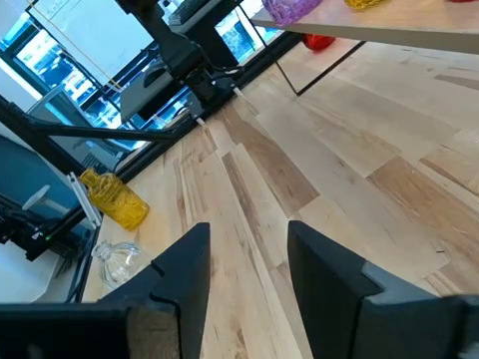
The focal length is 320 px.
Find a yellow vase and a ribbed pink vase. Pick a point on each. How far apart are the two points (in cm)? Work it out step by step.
Yellow vase: at (114, 197), depth ~ 56.8 cm
Ribbed pink vase: at (288, 14), depth ~ 33.6 cm
Offset in the image plane ~ 32.8 cm
Depth offset = 56.8 - 33.6 = 23.2 cm
Distance = sqrt(offset in the image plane**2 + depth offset**2) = sqrt(32.8**2 + 23.2**2) = 40.2 cm
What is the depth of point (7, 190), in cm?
279.7
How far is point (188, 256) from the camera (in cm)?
7.8
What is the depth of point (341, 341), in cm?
6.8
